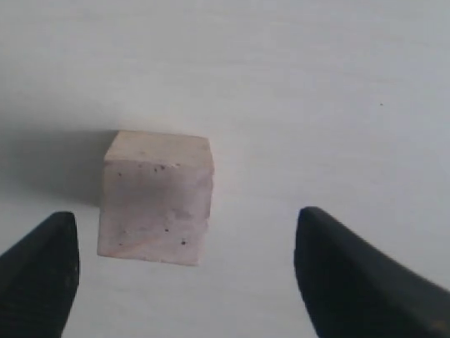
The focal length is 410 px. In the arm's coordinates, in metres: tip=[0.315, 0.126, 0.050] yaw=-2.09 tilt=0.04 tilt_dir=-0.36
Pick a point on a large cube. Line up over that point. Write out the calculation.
Large cube: at (158, 174)
Going straight down, the gripper lands at: (186, 197)
Error right in the image ≈ -0.010 m
Error up in the image ≈ 0.007 m
Image right, in the arm's axes = (cos(yaw), sin(yaw)) = (cos(-2.09), sin(-2.09)) = (-0.496, -0.868)
Image up, in the arm's axes = (-sin(yaw), cos(yaw)) = (0.868, -0.496)
Move = error right · image right + error up · image up = -0.010 · (-0.496, -0.868) + 0.007 · (0.868, -0.496) = (0.011, 0.005) m
New position = tip + move = (0.315, 0.126) + (0.011, 0.005) = (0.326, 0.131) m
Length of the move = √(0.011² + 0.005²) = 0.012 m
Lined up already (within 0.02 m)? 0.012 < 0.02, so yes
